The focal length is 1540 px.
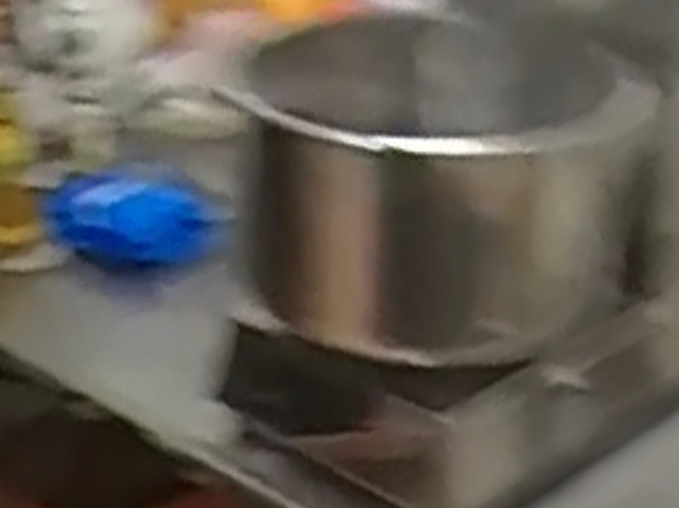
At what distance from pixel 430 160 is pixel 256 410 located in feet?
1.097

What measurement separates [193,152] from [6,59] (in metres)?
0.220

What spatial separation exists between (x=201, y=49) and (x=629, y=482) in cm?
85.7

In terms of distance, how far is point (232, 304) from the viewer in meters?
1.248

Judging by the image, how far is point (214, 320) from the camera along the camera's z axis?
127.3cm

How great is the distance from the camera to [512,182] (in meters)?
1.045

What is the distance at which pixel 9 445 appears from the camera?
5.678 feet

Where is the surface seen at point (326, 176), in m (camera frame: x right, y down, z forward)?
(-0.009, -0.053, 1.068)

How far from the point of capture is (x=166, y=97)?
170.6 cm

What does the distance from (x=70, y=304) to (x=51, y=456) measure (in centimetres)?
22.0

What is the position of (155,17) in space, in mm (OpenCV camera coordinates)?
(-218, -281, 1858)

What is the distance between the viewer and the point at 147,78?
5.798ft

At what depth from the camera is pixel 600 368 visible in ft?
4.110

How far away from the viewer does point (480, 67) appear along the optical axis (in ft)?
3.740

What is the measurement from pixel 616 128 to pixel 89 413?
81.4 centimetres

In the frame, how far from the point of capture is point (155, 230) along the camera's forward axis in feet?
5.238

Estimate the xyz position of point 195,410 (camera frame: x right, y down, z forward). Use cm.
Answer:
(-12.2, 13.4, 130.8)

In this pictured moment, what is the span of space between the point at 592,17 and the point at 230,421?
46.1 cm
